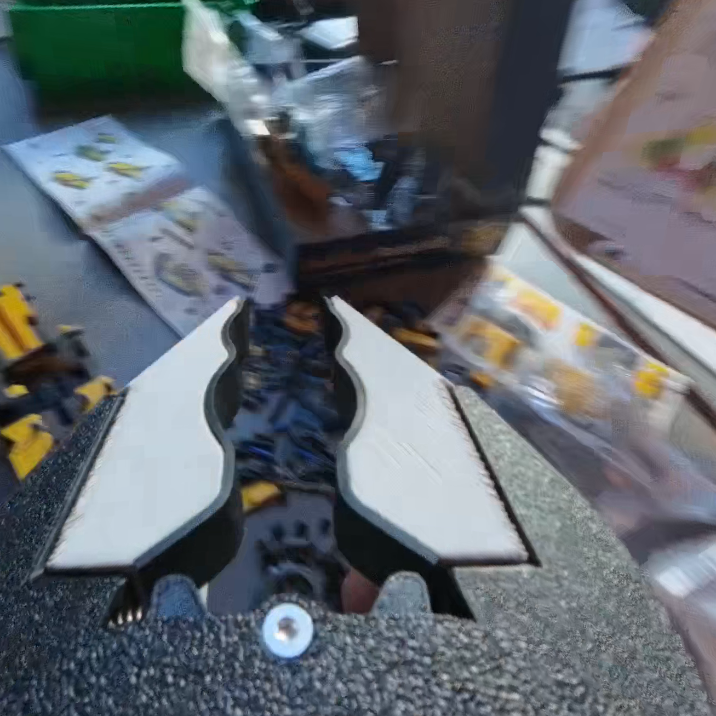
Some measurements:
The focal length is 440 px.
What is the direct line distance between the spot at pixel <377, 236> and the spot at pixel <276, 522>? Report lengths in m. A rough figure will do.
Roughly 0.24 meters in a straight line.
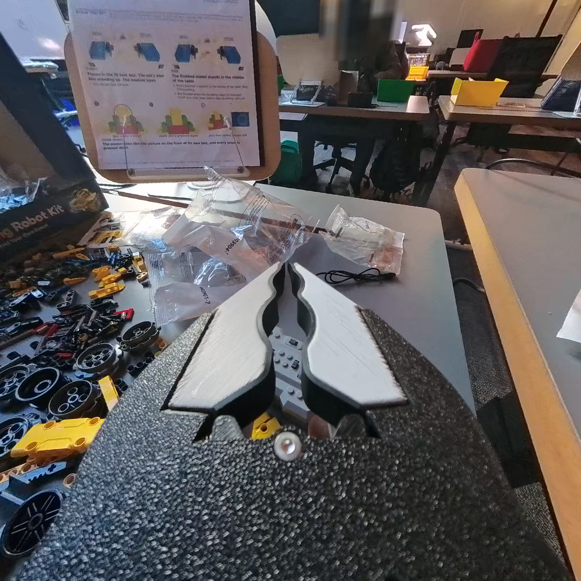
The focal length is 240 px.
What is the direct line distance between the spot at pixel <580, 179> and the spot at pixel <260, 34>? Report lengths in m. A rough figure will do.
Roughly 0.58 meters in a straight line.
